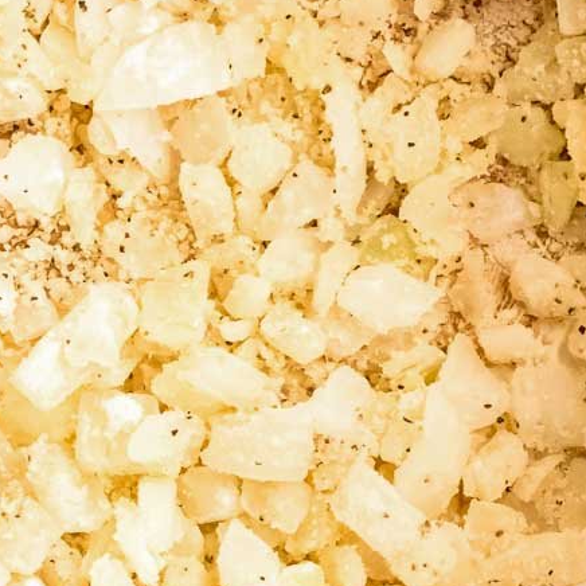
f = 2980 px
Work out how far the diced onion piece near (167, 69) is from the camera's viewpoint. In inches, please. That's 21.8 inches.
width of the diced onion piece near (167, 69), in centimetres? 1.4 centimetres or so.
